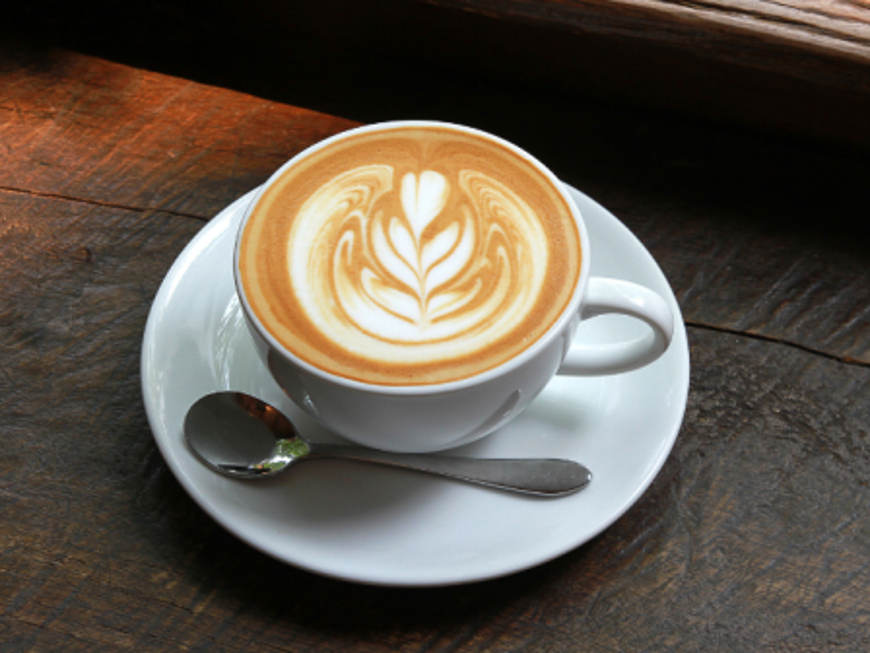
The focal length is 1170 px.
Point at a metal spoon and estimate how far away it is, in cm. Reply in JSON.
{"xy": [282, 447], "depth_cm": 33.5}
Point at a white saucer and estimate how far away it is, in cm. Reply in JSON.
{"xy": [399, 500], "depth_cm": 32.9}
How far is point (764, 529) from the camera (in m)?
0.35
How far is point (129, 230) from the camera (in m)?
0.41
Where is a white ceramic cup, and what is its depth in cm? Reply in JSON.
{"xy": [482, 389], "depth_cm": 30.1}
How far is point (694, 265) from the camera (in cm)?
40.5
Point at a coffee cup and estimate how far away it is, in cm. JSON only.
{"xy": [424, 284], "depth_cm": 32.0}
